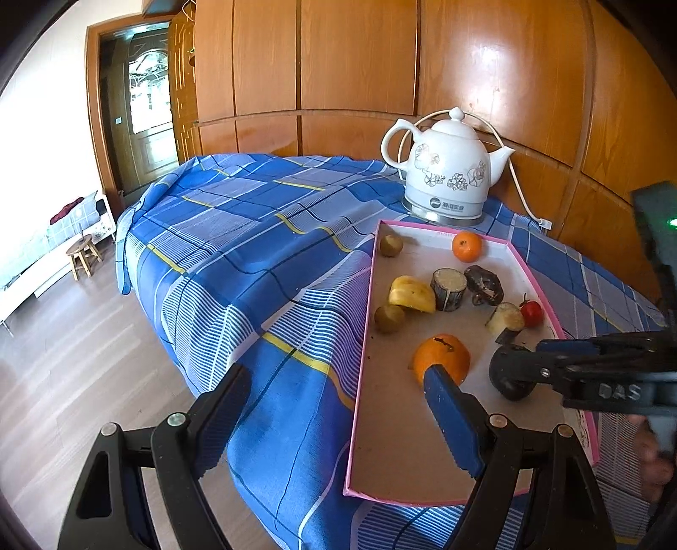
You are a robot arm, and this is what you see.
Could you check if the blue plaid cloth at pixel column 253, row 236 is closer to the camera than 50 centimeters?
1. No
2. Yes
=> 2
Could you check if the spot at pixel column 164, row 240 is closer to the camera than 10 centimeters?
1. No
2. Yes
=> 1
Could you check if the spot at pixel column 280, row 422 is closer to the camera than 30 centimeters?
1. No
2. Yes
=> 2
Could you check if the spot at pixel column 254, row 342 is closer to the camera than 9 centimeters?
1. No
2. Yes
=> 1
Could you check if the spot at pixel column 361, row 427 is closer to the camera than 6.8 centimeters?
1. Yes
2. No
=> 2
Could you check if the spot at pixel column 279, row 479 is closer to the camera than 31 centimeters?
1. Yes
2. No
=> 1
